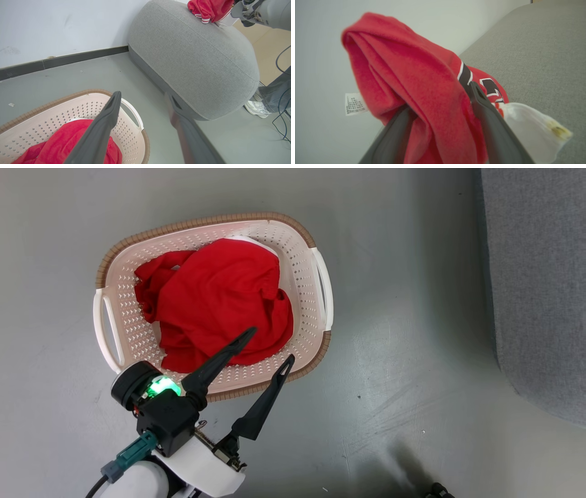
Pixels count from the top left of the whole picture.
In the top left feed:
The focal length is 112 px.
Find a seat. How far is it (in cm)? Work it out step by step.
Location: (193, 56)
Opposite edges: (142, 8), (246, 101)
Apparent size = √((246 - 142)² + (101 - 8)²) = 140 px
Actual size ≈ 52.9 cm
Depth = focal length · actual size / apparent size = 112 · 52.9 / 140 = 42.3 cm
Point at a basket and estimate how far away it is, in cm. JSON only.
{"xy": [45, 106], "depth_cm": 21.9}
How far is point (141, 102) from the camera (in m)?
0.520
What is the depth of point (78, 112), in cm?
30.6
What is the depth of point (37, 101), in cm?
35.4
